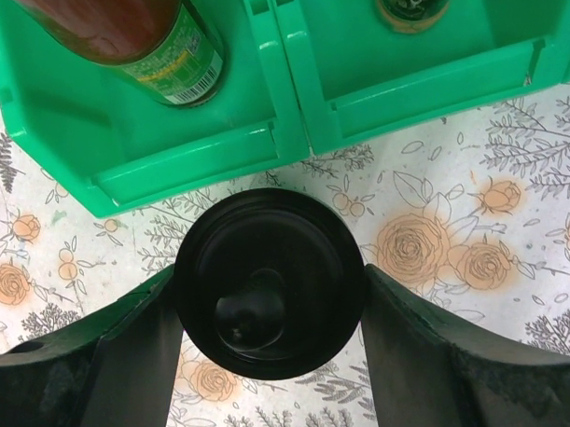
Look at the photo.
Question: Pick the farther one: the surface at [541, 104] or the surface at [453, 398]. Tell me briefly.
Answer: Farther: the surface at [541, 104]

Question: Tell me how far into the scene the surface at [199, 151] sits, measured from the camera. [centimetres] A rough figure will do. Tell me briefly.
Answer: That's 19 cm.

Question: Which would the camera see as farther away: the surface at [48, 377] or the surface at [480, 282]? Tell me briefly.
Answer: The surface at [480, 282], I'd say.

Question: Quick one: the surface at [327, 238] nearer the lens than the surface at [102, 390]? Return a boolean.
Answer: False

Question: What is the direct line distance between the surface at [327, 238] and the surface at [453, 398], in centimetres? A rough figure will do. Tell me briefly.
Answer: 6 cm

